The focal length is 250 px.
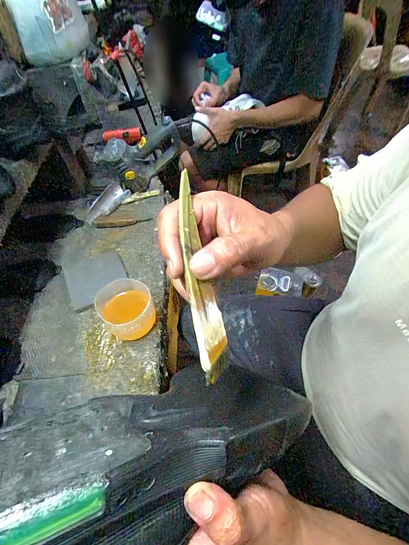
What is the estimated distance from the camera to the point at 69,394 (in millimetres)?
419

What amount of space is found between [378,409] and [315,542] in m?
0.125

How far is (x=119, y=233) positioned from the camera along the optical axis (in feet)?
2.033

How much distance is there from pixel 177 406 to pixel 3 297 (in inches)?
18.98

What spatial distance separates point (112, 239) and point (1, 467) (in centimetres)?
52.0

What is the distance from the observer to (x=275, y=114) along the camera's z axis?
0.891 metres

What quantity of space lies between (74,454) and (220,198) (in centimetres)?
19.4

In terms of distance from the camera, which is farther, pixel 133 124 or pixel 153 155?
pixel 133 124

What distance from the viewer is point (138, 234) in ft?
2.015

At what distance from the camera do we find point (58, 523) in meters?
0.119

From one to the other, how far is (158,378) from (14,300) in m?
0.341

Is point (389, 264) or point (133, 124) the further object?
point (133, 124)

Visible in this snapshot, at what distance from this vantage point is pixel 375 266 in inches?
10.34

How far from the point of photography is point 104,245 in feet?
1.960

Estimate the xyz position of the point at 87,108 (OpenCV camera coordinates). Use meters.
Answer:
(-0.314, -0.436, 0.676)

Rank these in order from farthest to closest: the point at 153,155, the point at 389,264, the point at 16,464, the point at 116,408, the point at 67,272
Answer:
1. the point at 153,155
2. the point at 67,272
3. the point at 389,264
4. the point at 116,408
5. the point at 16,464

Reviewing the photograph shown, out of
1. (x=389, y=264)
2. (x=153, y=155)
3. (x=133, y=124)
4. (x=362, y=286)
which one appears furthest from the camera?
(x=133, y=124)

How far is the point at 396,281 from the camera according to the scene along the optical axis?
238 mm

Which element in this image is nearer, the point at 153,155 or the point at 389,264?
the point at 389,264

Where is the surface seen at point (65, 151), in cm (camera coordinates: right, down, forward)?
(-35.0, -30.3, 63.1)

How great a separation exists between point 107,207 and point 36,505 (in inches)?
25.11

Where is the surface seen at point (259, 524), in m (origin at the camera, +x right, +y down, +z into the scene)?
(0.036, 0.168, 0.164)

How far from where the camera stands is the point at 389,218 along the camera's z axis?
0.829ft
